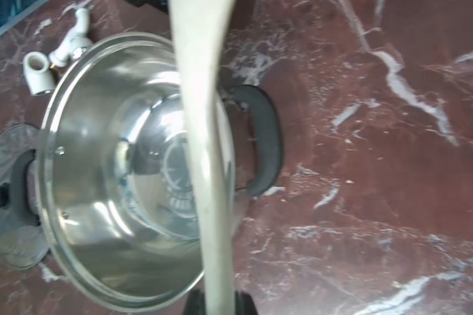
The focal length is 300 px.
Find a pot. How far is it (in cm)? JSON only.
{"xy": [117, 210], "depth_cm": 41.2}
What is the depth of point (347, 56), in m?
0.33
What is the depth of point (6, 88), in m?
0.61
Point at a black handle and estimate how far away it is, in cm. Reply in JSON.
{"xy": [245, 94], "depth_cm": 24.6}
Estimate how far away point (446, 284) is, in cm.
28.1
